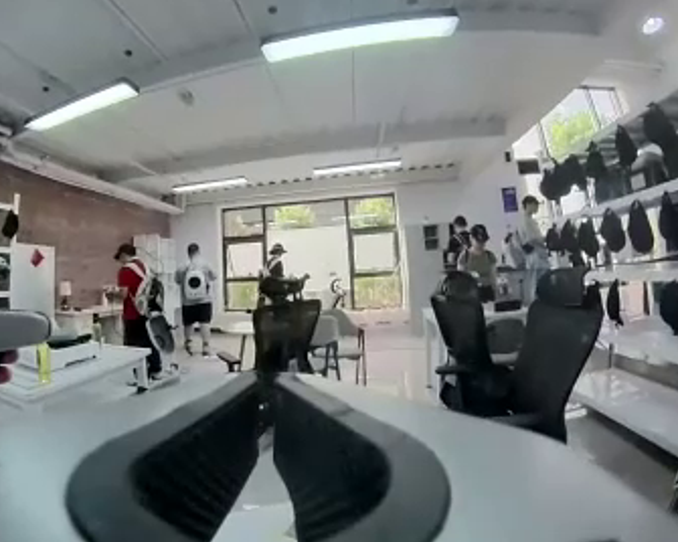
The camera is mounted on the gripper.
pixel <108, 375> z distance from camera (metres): 1.08
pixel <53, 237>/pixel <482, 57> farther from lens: pixel <53, 237>
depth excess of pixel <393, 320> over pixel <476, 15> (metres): 3.32
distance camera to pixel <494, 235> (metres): 5.00
